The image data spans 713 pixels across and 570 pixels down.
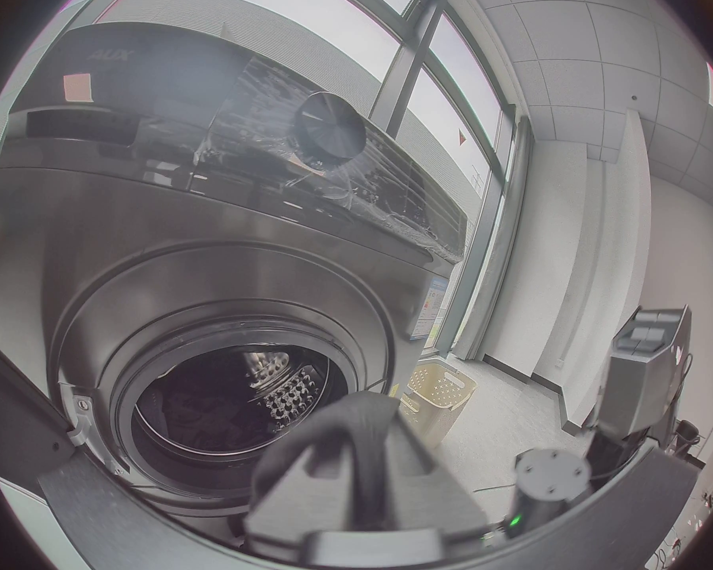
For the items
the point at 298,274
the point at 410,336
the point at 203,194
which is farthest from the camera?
the point at 410,336

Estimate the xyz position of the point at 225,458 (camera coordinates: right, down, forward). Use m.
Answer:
(-0.228, 0.296, 0.248)

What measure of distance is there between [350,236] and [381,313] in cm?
11.3

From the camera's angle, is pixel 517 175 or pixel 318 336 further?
pixel 517 175

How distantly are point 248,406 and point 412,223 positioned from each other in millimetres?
508

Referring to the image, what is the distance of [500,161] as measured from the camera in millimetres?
1625

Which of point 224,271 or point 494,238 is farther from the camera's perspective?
point 494,238

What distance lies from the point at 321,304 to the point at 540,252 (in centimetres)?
244.1

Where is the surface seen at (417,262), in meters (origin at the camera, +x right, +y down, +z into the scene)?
(0.079, -0.030, 0.261)

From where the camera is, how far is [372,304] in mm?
240

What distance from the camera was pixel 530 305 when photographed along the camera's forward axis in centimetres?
171.2

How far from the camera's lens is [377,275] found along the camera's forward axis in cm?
22.6

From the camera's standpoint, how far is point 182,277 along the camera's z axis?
0.388ft

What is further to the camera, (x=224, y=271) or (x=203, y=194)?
(x=224, y=271)

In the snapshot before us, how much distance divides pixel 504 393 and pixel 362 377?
185.4 centimetres

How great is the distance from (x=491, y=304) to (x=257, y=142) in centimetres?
225.0

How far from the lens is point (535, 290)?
66.38 inches

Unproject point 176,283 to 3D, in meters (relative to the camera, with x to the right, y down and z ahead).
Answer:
(-0.126, -0.002, 0.117)

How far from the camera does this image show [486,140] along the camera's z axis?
53.94 inches

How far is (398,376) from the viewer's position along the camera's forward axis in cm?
33.9

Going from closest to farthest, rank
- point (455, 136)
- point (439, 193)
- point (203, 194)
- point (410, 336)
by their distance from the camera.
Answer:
1. point (203, 194)
2. point (439, 193)
3. point (410, 336)
4. point (455, 136)

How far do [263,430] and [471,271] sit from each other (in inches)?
78.07

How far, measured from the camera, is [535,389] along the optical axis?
156.8cm
